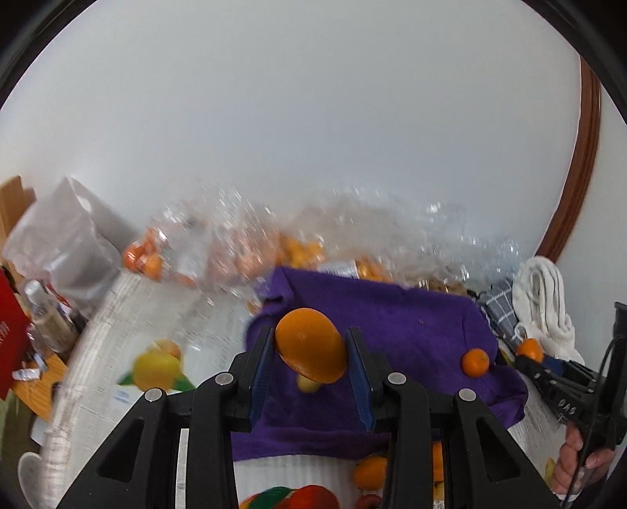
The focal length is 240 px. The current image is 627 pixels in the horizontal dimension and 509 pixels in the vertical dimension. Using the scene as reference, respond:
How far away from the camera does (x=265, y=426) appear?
0.145m

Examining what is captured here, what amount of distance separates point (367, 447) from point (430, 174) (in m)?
0.410

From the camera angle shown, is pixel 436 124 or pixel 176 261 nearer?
pixel 176 261

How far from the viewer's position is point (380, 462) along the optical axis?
142mm

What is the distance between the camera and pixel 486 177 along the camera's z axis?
1.173ft

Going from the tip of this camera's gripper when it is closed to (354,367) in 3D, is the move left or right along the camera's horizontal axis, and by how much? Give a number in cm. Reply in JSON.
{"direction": "right", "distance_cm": 1.9}

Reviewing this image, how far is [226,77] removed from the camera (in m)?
0.257

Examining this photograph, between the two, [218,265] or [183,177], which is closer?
[218,265]

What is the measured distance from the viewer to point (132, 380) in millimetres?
169

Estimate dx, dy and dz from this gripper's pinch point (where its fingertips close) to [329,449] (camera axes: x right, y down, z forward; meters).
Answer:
(0.016, 0.110, 0.026)

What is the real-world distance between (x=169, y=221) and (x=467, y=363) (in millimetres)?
426

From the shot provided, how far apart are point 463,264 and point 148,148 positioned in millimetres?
561

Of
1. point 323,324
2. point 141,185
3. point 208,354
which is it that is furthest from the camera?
point 141,185

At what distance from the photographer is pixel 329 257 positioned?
0.334 metres

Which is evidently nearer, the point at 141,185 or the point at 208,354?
the point at 208,354

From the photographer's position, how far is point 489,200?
15.17 inches

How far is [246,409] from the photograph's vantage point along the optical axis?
0.223 feet

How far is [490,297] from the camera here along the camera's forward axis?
1.179 feet

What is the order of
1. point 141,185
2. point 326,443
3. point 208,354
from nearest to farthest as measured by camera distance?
1. point 326,443
2. point 208,354
3. point 141,185

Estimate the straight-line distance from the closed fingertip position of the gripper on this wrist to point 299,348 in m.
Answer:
0.024

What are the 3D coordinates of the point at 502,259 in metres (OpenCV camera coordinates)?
(0.335, -0.021, 0.321)

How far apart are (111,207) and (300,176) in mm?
390

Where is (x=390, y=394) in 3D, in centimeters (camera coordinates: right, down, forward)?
(2.8, 4.3, 7.2)

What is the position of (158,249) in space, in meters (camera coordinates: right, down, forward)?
(-0.192, -0.028, 0.261)

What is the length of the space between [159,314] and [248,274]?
0.122 metres

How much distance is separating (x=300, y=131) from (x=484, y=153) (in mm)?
350

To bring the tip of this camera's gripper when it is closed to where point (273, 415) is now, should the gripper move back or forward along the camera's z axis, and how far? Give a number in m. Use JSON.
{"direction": "forward", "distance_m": 0.029}
